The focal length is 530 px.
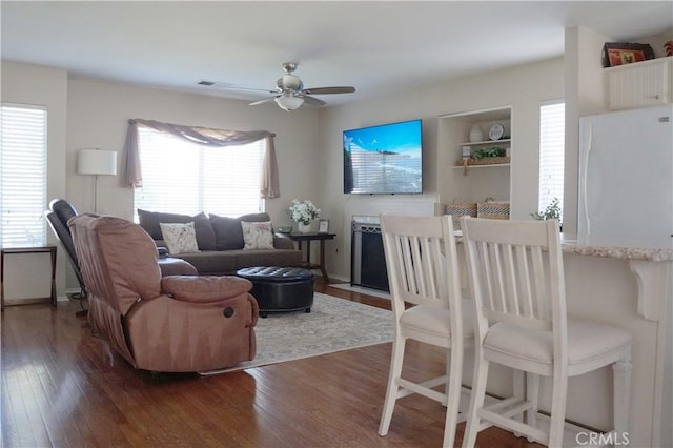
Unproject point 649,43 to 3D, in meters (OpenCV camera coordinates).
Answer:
(2.66, -1.53, 4.47)

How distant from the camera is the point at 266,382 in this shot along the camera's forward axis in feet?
11.0

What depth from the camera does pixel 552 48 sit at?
192 inches

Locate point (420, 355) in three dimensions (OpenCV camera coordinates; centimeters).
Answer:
(63, 100, 398)

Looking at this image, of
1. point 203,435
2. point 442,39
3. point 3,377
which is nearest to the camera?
point 203,435

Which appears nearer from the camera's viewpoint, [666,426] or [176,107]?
[666,426]

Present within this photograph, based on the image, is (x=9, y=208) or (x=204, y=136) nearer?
(x=9, y=208)

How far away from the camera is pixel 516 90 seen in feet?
18.1

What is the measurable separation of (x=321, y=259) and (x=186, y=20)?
170 inches

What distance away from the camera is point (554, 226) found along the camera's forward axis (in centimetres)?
182

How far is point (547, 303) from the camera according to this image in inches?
77.8

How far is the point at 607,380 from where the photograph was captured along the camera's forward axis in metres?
2.29

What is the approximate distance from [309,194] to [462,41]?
4208 millimetres

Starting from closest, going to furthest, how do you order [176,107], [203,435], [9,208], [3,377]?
1. [203,435]
2. [3,377]
3. [9,208]
4. [176,107]

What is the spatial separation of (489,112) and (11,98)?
17.1ft

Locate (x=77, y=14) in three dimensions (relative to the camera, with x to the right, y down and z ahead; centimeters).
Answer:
(-202, -164, 411)

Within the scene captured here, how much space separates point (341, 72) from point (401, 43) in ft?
3.96

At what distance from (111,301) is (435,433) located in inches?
83.4

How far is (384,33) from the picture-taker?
4.46 m

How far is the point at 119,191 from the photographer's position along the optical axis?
6695mm

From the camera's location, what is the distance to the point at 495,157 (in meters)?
5.84

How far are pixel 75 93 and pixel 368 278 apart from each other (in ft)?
14.3
